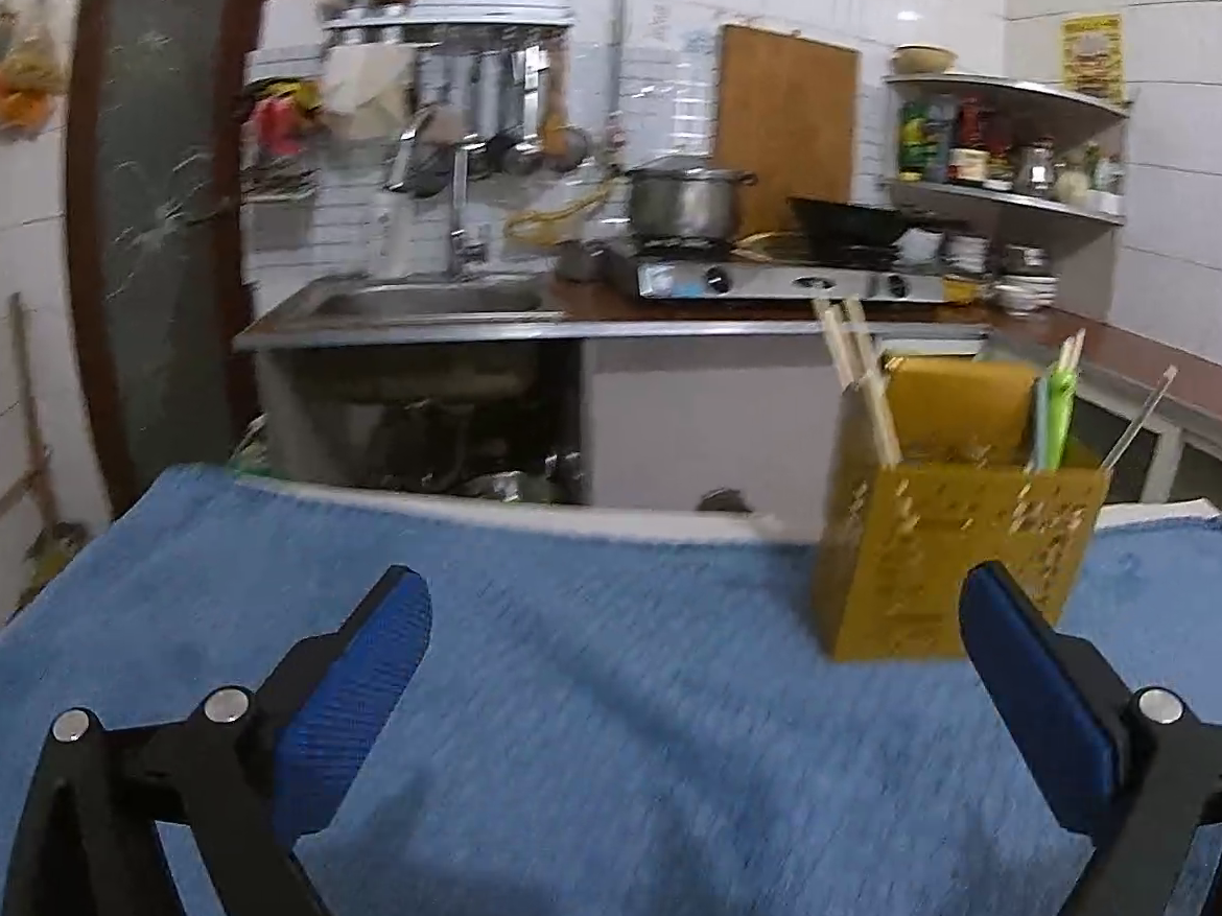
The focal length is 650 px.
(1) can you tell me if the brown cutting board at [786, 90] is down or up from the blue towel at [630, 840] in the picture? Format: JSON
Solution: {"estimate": "up"}
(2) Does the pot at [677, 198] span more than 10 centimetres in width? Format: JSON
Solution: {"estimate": true}
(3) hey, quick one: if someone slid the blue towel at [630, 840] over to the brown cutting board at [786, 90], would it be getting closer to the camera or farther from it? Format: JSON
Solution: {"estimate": "farther"}
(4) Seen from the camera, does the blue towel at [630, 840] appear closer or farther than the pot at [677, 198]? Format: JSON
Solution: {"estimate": "closer"}
